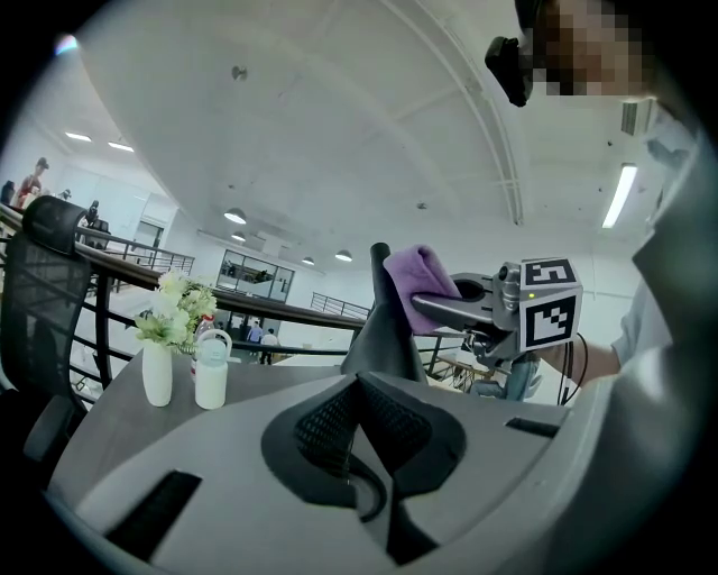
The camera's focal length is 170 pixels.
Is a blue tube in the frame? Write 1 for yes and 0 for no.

0

Does pixel [350, 218] or the cloth sit farther from the camera?

pixel [350, 218]

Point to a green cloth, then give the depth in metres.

no green cloth visible

